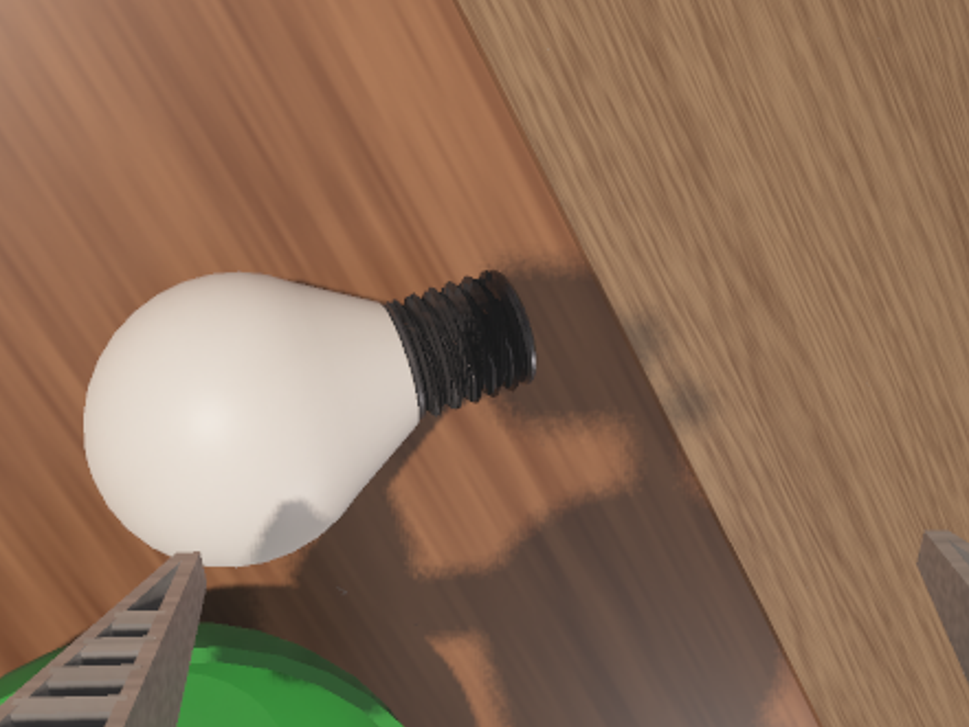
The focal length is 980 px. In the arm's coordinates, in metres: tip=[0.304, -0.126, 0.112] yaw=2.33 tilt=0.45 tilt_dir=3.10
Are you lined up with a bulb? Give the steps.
Bulb: at (282, 403)
Where the gripper would land: (414, 399)
Error right in the image: about -0.026 m
Error up in the image: about 0.007 m
Image right, in the arm's axes = (cos(yaw), sin(yaw)) = (cos(2.33), sin(2.33)) = (-0.688, 0.725)
Image up, in the arm's axes = (-sin(yaw), cos(yaw)) = (-0.725, -0.688)
Move = error right * image right + error up * image up = -0.026 * (-0.688, 0.725) + 0.007 * (-0.725, -0.688) = (0.013, -0.024) m
New position = tip + move = (0.304, -0.126) + (0.013, -0.024) = (0.317, -0.150) m
Length of the move = sqrt(0.013^2 + (-0.024)^2) = 0.027 m
Lined up (within 0.02 m)? 0.027 >= 0.02, so no
